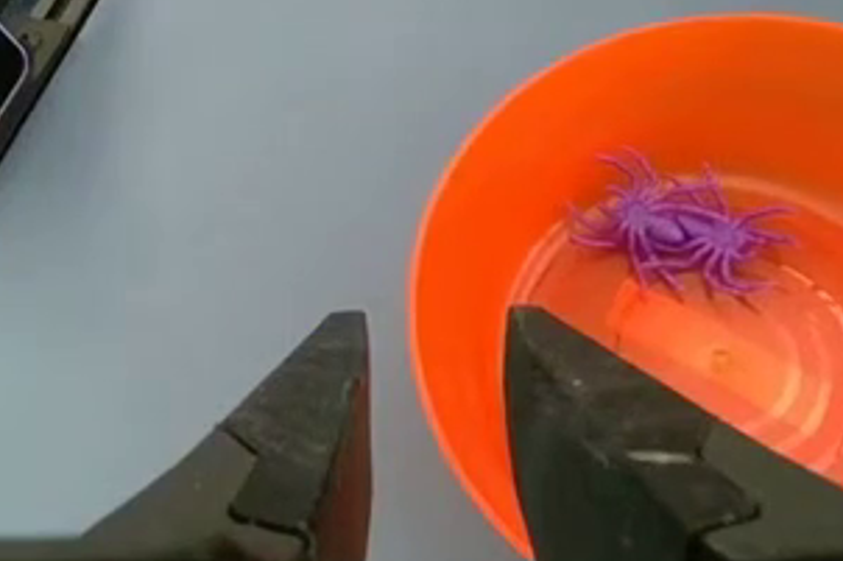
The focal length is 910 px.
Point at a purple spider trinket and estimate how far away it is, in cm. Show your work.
Pixel: (662, 221)
Edge pixels: (655, 276), (708, 171)
Size in pixels = √((708 - 655)² + (276 - 171)²) = 118 px
Physical size ≈ 2.7 cm
Distance from the camera = focal length · physical size / size in pixels = 910 · 2.7 / 118 = 20.8 cm
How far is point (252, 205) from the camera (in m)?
0.242
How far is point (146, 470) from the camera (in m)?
0.215
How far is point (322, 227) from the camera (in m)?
0.233
